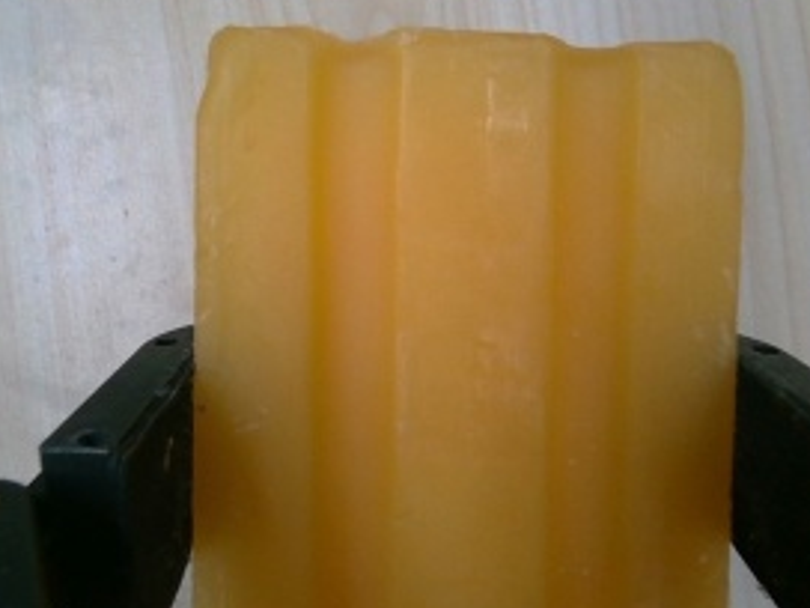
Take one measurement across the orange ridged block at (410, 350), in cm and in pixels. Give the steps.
Physical span ≈ 6.7 cm
Edges: (198, 348), (734, 354)
Span in pixels = √((734 − 198)² + (354 − 348)²) = 536 px
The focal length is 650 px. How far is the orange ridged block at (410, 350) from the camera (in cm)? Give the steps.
Depth = focal length × physical span / span in pixels = 650 × 6.7 / 536 = 8.1 cm
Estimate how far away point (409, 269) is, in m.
0.08
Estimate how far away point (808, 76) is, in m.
0.19
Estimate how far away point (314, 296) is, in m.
0.08
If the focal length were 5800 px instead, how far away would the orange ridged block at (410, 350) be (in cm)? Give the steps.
Depth = focal length × physical span / span in pixels = 5800 × 6.7 / 536 = 72.5 cm
